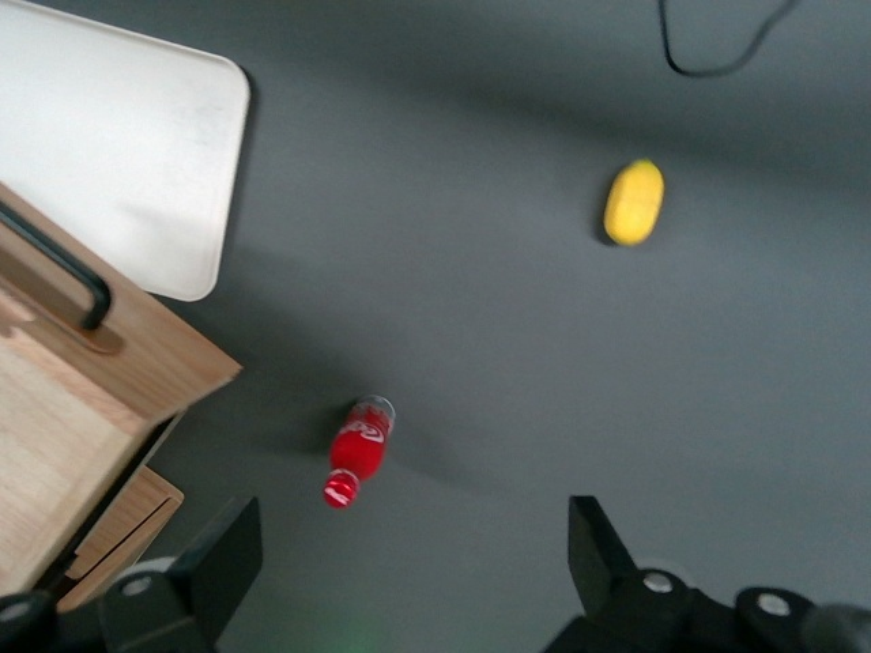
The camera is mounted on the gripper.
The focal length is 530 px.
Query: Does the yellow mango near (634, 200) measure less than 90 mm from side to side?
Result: Yes.
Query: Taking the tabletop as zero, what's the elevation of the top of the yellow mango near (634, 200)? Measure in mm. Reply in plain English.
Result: The top of the yellow mango near (634, 200) is 49 mm above the tabletop.
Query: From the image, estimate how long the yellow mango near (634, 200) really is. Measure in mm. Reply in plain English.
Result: Based on the photo, the length of the yellow mango near (634, 200) is estimated at 90 mm.
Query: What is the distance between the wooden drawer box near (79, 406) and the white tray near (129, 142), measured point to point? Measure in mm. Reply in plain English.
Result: The 3D distance between the wooden drawer box near (79, 406) and the white tray near (129, 142) comes to 383 mm.
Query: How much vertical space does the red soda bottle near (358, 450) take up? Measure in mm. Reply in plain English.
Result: The red soda bottle near (358, 450) rises 188 mm from the tabletop.
